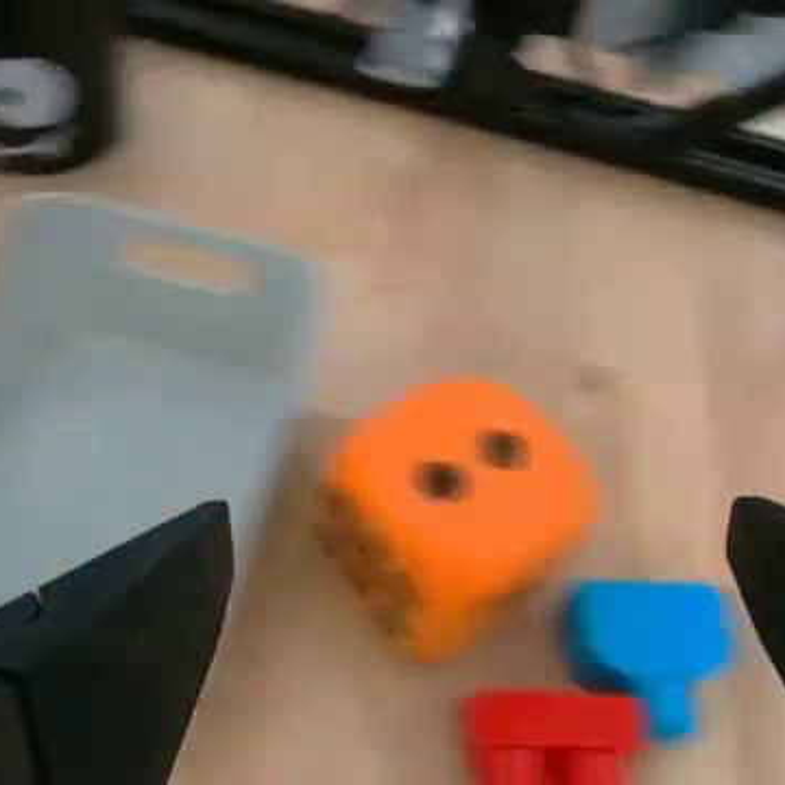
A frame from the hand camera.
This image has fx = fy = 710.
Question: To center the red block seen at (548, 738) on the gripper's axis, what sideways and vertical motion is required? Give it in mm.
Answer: 39 millimetres to the right; 146 millimetres down

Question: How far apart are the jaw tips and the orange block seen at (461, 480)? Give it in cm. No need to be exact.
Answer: about 14 centimetres

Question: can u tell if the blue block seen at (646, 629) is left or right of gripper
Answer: right

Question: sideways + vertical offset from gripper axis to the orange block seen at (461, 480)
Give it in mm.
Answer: 7 millimetres to the right; 57 millimetres down

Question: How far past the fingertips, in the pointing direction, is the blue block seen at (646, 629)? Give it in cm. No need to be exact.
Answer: about 14 centimetres

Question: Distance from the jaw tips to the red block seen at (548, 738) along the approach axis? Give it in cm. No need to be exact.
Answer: about 10 centimetres

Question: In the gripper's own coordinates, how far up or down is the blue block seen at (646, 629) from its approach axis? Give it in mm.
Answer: 125 millimetres down

